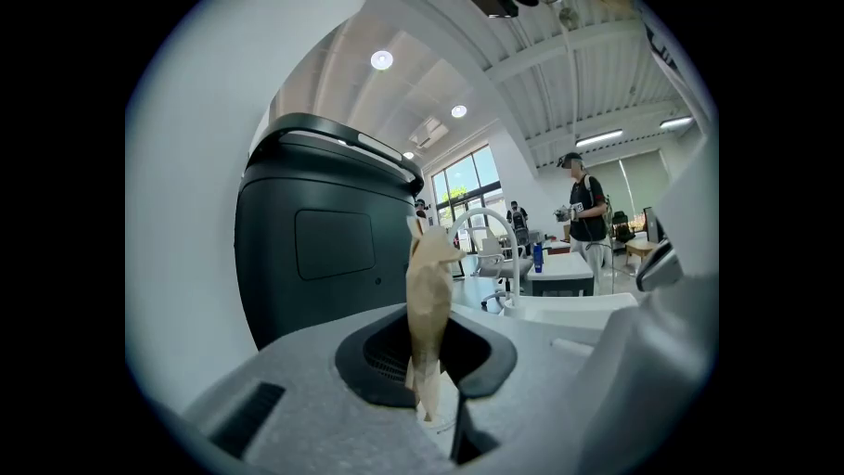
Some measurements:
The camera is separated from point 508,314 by 0.29 m.
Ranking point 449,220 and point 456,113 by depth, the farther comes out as point 449,220.
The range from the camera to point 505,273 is 1.14 m.
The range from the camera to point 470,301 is 1.73 m.
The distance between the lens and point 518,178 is 3.86 m.
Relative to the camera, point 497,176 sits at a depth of 4.55 m.
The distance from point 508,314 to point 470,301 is 1.65 m.
